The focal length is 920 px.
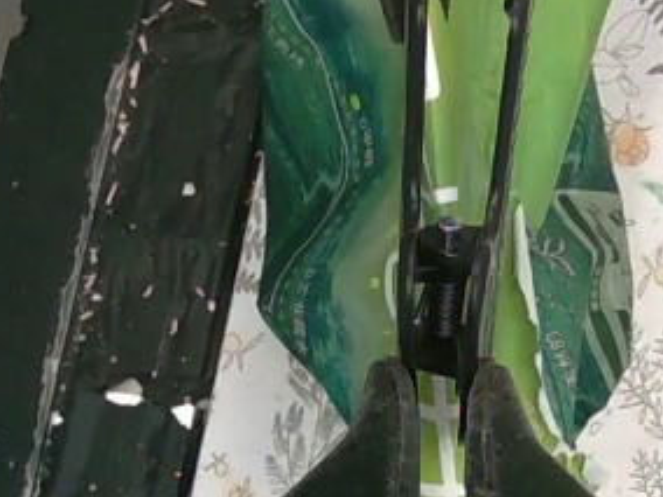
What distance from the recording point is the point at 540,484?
0.092m

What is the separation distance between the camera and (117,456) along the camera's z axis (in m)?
0.403

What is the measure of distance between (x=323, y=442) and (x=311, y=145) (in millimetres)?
144

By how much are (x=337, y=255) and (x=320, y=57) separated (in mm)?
60

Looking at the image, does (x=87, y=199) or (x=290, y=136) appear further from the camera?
(x=87, y=199)

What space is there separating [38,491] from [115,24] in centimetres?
20.7

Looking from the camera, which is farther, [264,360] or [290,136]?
[264,360]

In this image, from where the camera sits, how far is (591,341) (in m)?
0.286

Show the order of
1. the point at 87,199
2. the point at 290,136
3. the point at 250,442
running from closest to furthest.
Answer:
the point at 290,136, the point at 250,442, the point at 87,199

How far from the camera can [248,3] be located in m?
0.422

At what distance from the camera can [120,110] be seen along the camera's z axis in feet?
1.392

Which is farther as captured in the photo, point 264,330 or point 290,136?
point 264,330

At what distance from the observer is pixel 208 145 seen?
0.416 metres

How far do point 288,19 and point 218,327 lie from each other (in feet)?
0.546

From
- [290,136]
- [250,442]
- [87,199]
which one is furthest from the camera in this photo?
[87,199]

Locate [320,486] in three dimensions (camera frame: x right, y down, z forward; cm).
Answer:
(-0.1, 2.4, 9.5)

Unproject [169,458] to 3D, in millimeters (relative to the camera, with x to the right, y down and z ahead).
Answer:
(-67, 89, 399)

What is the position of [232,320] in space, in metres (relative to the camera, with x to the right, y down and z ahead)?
(-0.041, 0.031, 0.399)

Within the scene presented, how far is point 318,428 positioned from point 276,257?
11.4 centimetres

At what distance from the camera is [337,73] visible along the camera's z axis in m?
0.270

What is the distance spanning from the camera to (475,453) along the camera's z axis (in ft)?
0.335

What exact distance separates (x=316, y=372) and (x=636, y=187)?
18.1 cm

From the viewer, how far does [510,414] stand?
11.7 centimetres
